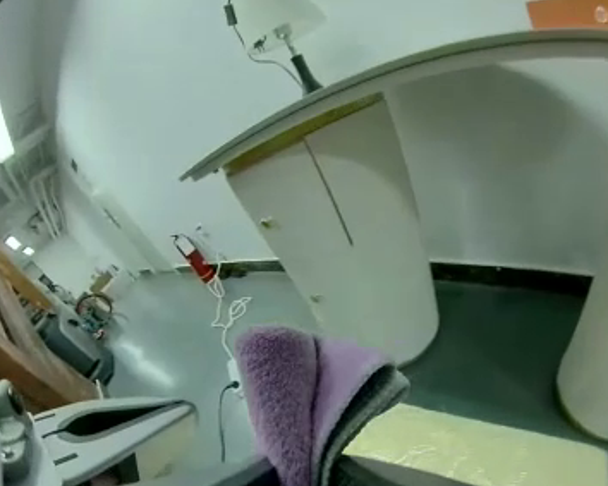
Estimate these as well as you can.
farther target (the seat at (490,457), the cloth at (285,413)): The seat
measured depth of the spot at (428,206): 0.86 meters
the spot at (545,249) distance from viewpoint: 0.66 meters
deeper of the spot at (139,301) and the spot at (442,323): The spot at (139,301)
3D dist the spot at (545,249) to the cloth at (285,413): 0.97 meters
